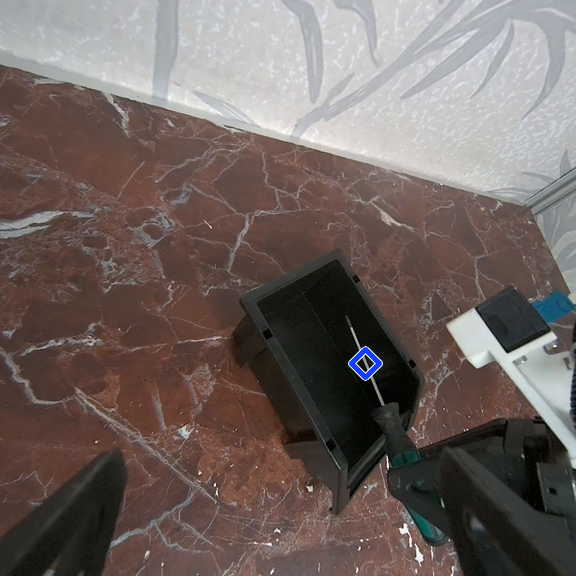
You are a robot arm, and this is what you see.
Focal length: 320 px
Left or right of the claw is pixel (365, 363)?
right
